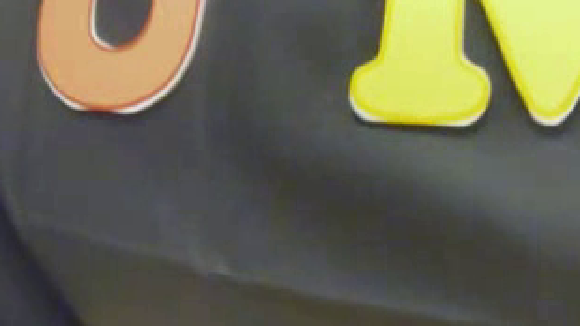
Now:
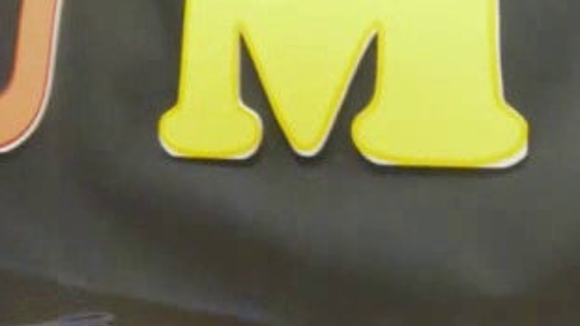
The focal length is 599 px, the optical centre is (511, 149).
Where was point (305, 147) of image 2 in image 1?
[548, 113]
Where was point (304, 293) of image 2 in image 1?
[530, 288]
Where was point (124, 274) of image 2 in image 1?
[287, 260]
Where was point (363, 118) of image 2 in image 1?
out of view
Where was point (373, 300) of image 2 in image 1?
out of view
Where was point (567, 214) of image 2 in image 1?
out of view
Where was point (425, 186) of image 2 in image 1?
out of view
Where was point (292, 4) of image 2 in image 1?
out of view
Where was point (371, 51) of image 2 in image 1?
out of view
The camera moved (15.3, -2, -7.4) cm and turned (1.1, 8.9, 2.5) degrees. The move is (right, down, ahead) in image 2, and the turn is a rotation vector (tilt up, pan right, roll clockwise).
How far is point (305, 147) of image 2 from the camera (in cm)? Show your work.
Same point in image 1: (548, 113)
Lens distortion: too large to triangulate
Estimated depth ~ 54.7 cm
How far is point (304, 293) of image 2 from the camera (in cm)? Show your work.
Same point in image 1: (530, 288)
Lens distortion: too large to triangulate
Estimated depth ~ 55.9 cm
